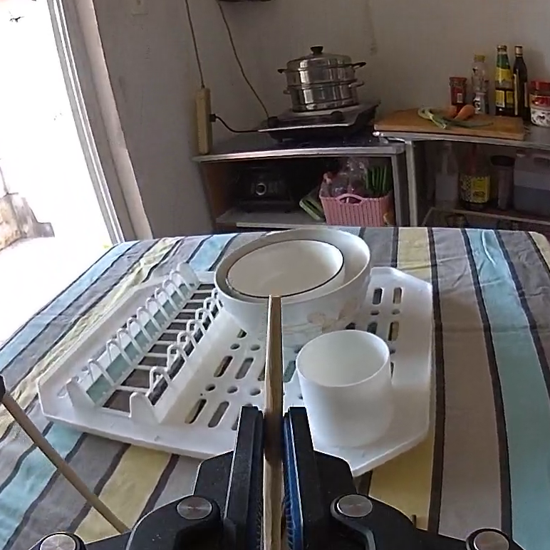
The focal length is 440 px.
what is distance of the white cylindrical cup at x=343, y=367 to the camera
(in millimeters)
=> About 319mm from the camera.
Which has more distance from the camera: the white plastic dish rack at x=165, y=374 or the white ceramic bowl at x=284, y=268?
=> The white ceramic bowl sits farther back.
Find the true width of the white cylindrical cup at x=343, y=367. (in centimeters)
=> Something like 6.2cm.
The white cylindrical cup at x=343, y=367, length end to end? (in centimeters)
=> I make the white cylindrical cup at x=343, y=367 about 8.7cm.
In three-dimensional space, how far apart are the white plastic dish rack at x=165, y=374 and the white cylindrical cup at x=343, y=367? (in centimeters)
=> It comes to 16.2cm.
